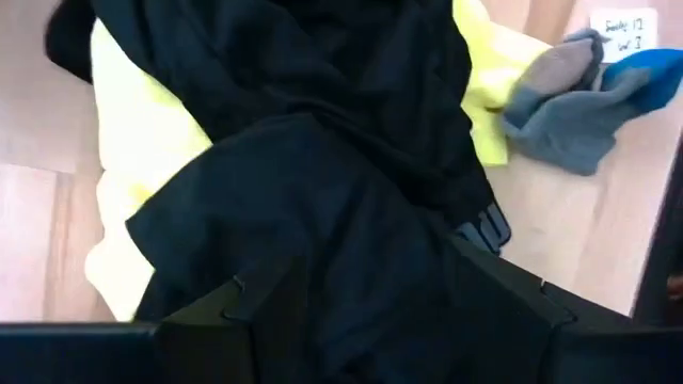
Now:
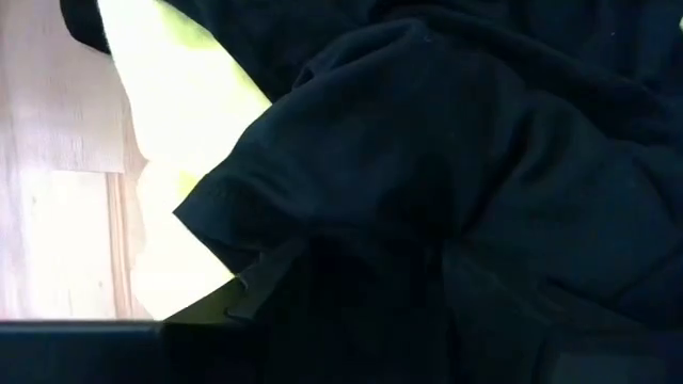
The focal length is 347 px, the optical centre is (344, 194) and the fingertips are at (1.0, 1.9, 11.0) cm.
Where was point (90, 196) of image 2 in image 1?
[39, 191]
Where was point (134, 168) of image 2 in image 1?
[86, 171]
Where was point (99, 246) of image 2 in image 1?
[40, 234]
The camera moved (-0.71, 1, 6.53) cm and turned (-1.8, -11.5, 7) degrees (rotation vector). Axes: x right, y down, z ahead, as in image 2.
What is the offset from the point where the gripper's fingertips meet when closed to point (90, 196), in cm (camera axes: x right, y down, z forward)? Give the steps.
Match in image 1: (39, 191)
Lens distortion: small
Corrected for the turn = (39, 191) rotated by (1.8, 11.5, -7) degrees = (146, 210)
Shift in x = 146 - 90 = 56 px
Pixels from centre = 146 - 344 = -198 px
Depth = (focal length × move right - pixels from centre × move ahead) / shift = (347 × (-0.71) - (-198) × 6.53) / 56 = (-246.37 - (-1292.94)) / 56 = 1046.57 / 56 = 18.7 cm
Right of the camera ≈ -13.9 cm
Down from the camera ≈ 0.1 cm
Offset = (right, down, depth) - fingertips = (-13.9, 0.1, 18.7) - (1.0, 1.9, 11.0) = (-14.9, -1.8, 7.7) cm
Between the fingers? no
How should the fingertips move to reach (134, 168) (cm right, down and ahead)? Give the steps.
Match in image 1: (86, 171)
Lens distortion: small
Corrected for the turn = (86, 171) rotated by (1.8, 11.5, -7) degrees = (180, 187)
Shift in x = 180 - 134 = 46 px
Pixels from centre = 180 - 344 = -164 px
Depth = (focal length × move right - pixels from centre × move ahead) / shift = (347 × (-0.71) - (-164) × 6.53) / 46 = (-246.37 - (-1070.92)) / 46 = 824.55 / 46 = 17.9 cm
Right of the camera = (x - centre x) × depth / focal length = (134 - 344) × 17.9 / 347 = -10.8 cm
Down from the camera = (y - centre y) × depth / focal length = (168 - 194) × 17.9 / 347 = -1.3 cm
Offset = (right, down, depth) - fingertips = (-10.8, -1.3, 17.9) - (1.0, 1.9, 11.0) = (-11.8, -3.2, 6.9) cm
Between the fingers? no
